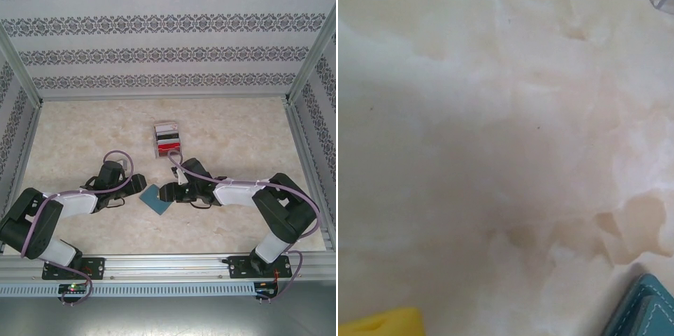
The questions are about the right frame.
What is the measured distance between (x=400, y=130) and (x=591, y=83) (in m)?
0.073

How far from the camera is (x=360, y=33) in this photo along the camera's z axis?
10.1 centimetres

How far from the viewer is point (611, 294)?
13.1 cm

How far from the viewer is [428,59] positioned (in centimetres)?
10.9

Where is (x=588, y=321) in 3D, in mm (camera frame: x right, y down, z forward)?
(29, 54, 124)

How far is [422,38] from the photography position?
109 mm

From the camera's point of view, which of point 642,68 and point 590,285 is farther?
point 642,68

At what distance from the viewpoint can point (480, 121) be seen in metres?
0.114

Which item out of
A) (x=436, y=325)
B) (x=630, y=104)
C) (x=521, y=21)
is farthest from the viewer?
(x=630, y=104)

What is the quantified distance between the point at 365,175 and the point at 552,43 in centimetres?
7.6

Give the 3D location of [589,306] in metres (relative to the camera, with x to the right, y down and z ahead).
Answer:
(0.029, 0.049, 0.125)

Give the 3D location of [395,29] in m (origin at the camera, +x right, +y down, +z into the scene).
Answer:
(-0.029, -0.037, 0.105)

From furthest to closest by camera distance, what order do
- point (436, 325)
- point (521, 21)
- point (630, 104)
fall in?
point (630, 104), point (521, 21), point (436, 325)

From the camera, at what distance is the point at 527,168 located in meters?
0.120

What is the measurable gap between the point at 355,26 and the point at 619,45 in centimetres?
9.6

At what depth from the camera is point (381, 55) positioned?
0.103m

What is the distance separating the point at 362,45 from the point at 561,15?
70mm

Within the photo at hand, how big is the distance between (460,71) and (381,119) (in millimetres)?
27

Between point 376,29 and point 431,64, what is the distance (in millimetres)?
16

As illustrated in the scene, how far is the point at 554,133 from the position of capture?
0.127 m

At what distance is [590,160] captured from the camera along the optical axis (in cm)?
13.3

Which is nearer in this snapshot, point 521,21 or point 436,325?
point 436,325
